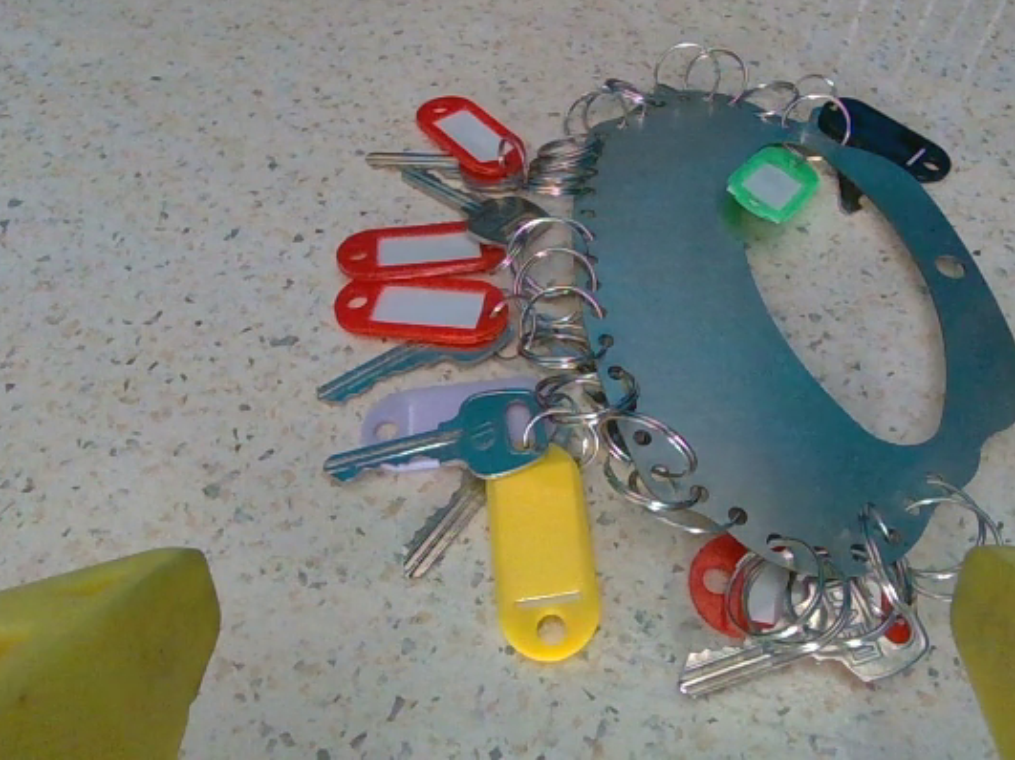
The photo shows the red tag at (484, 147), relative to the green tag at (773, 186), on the left.
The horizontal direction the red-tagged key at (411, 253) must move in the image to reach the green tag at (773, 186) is right.
